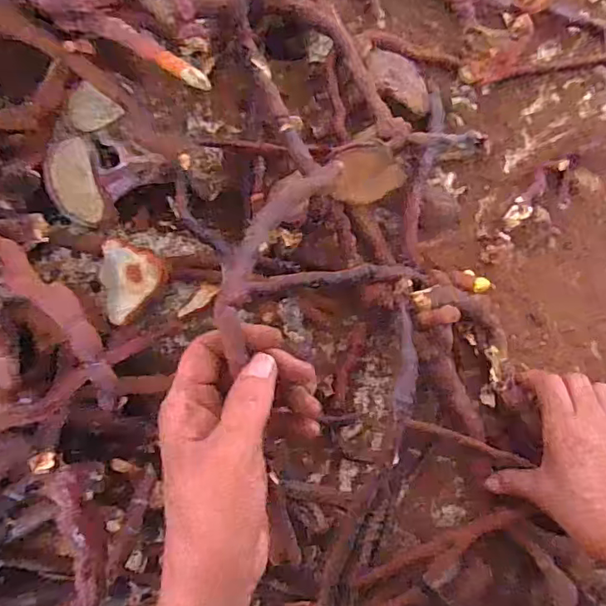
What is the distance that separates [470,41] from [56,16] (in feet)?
1.043

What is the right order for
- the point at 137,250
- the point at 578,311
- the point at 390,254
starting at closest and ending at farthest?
the point at 137,250 < the point at 390,254 < the point at 578,311

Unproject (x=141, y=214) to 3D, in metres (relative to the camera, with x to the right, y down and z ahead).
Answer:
(-0.127, -0.070, 0.410)

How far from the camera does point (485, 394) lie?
1.338 ft

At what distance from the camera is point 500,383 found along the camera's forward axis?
0.400 meters

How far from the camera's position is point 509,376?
402 millimetres

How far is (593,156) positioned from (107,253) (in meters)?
0.415

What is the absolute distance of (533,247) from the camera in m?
0.447

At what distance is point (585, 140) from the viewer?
46.2cm

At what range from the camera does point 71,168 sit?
1.234ft

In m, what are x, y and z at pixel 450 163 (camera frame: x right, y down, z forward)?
(0.125, -0.118, 0.447)

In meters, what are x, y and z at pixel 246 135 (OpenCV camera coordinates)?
(-0.046, -0.134, 0.421)

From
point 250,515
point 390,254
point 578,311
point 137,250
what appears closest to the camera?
point 250,515

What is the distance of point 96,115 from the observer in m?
0.391

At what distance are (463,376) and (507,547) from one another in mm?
137

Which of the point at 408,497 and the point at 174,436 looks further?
the point at 408,497

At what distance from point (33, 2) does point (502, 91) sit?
1.212 feet

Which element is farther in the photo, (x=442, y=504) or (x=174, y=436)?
(x=442, y=504)

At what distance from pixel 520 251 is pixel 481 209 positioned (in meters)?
0.049

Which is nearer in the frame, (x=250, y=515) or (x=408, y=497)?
(x=250, y=515)

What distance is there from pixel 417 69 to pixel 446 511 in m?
0.361

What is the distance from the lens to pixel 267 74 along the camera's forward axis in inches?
14.63

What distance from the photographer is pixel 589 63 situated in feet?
1.557
